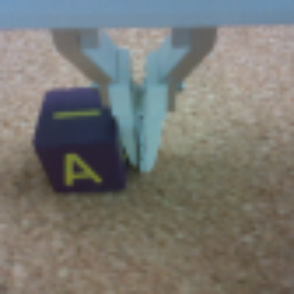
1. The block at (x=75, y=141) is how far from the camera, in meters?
~0.145 meters
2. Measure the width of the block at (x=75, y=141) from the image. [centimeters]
~3.3 centimeters
